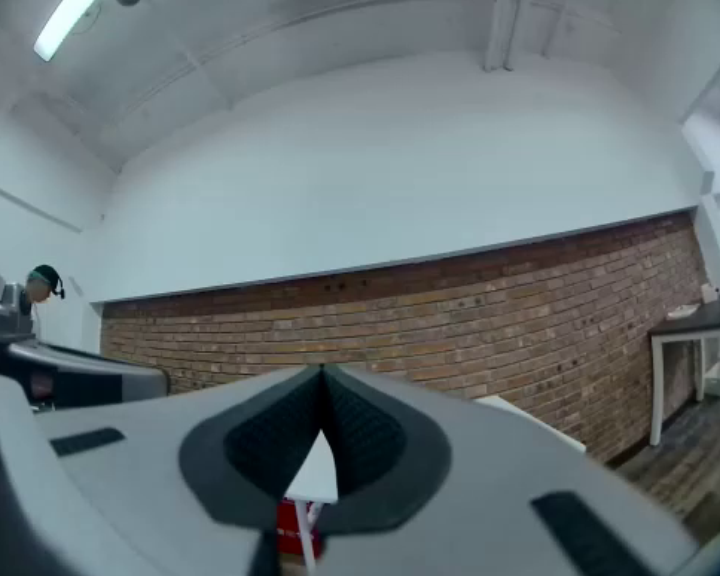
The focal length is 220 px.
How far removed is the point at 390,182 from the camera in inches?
42.89

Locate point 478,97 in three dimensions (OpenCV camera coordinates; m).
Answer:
(0.856, -1.228, 1.145)

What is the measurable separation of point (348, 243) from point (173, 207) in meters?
1.403

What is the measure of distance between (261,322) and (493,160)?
1561mm

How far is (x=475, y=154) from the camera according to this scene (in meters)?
1.069

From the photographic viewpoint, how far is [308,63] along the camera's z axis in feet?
4.198

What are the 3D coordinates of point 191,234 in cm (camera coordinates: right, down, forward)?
(-109.3, -32.7, 118.7)

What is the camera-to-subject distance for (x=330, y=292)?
1.164 metres

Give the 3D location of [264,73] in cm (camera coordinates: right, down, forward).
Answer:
(-74.6, -179.1, 127.1)

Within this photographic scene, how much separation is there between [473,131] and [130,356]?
290.4cm

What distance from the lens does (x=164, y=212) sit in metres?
1.270

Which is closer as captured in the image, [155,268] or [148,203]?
[155,268]

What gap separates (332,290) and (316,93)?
4.931ft

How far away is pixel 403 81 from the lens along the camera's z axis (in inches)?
48.77

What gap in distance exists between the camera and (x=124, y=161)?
60.79 inches

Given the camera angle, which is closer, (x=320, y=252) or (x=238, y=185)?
(x=320, y=252)

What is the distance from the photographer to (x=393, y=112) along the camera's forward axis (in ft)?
3.891

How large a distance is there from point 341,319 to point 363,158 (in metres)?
0.884

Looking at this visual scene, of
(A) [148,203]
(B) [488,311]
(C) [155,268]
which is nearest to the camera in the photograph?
(B) [488,311]

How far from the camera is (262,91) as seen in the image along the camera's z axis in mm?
1417

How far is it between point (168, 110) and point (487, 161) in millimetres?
2715

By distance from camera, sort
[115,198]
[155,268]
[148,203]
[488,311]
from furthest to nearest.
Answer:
[115,198] → [148,203] → [155,268] → [488,311]

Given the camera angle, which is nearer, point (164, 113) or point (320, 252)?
point (320, 252)
